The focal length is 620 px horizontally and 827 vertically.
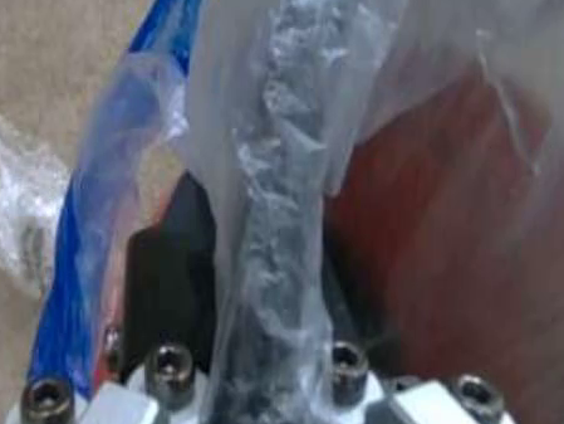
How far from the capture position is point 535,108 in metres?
0.195

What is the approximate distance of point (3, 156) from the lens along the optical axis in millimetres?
437

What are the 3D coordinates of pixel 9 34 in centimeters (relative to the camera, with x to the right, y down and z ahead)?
(-25.2, -12.5, 54.0)

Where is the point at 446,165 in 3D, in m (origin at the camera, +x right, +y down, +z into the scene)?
(0.048, -0.011, 0.200)

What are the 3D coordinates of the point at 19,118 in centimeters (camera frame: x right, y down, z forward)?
(-23.2, -6.2, 51.6)

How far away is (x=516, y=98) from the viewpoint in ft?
0.638

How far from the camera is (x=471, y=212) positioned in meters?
0.203

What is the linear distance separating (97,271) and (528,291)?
13.2cm

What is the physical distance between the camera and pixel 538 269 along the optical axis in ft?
0.670

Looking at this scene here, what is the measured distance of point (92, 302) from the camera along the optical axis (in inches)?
5.93

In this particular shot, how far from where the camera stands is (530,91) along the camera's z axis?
194 mm

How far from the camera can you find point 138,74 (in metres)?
0.150

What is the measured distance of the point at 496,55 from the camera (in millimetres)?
191
